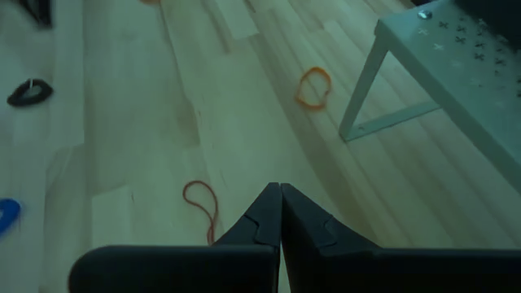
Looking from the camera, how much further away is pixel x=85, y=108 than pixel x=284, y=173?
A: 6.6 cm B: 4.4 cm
A

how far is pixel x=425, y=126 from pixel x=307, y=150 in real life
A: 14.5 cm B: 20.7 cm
A

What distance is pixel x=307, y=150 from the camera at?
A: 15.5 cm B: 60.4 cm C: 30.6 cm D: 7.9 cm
C

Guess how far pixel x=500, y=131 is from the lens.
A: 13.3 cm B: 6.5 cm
A

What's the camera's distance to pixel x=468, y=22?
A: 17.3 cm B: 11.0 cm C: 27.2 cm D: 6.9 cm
A

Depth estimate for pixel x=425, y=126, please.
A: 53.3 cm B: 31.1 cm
B

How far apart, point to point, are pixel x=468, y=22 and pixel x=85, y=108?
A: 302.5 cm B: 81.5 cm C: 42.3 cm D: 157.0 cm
C

